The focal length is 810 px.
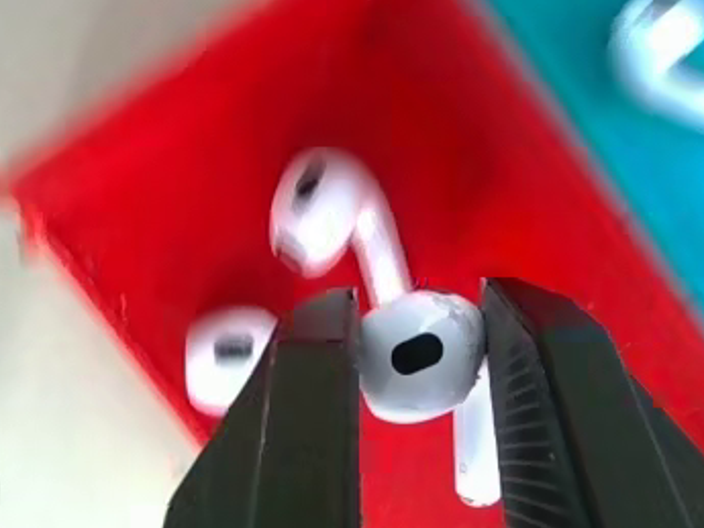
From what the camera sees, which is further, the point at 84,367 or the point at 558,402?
the point at 84,367

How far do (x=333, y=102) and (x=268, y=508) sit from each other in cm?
10.9

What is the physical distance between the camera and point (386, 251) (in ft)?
0.501

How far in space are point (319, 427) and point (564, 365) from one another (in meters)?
0.023

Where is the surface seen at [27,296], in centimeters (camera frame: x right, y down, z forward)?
(-6.2, 0.6, 15.6)

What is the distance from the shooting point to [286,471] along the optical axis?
0.217 ft

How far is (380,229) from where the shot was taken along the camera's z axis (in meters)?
0.153

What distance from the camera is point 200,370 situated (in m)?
0.142

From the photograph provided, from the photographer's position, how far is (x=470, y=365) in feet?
0.322

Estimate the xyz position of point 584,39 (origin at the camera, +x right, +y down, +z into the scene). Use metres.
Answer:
(0.050, -0.048, 0.170)

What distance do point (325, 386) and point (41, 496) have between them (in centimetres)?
10.9

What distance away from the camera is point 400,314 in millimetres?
98

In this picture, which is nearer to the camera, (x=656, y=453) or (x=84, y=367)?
(x=656, y=453)

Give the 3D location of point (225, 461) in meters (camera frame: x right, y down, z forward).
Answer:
(-0.011, 0.017, 0.070)

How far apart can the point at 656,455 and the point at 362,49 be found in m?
0.114

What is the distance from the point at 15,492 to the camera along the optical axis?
16.0 centimetres

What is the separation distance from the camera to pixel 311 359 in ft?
0.257

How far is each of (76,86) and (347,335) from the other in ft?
0.330

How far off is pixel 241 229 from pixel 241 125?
20 mm

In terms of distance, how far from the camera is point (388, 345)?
0.320 ft
